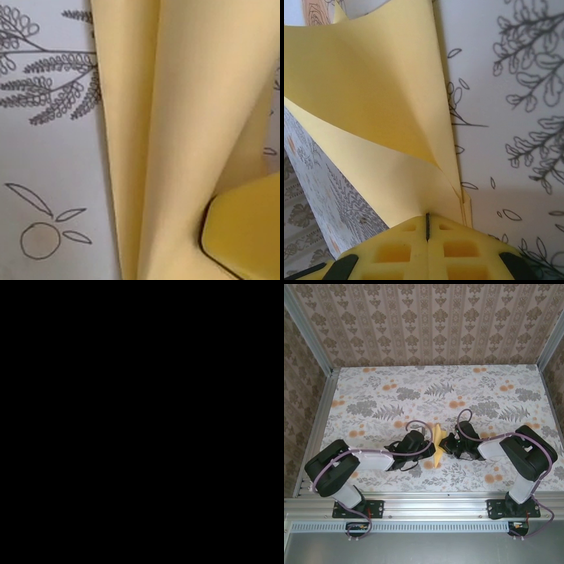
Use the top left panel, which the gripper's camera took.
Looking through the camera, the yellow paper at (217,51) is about 0.12 m away.
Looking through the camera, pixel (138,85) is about 0.13 m away.
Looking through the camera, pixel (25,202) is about 0.11 m away.
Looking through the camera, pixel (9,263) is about 0.11 m away.
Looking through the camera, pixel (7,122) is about 0.11 m away.
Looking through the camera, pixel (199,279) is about 0.13 m away.
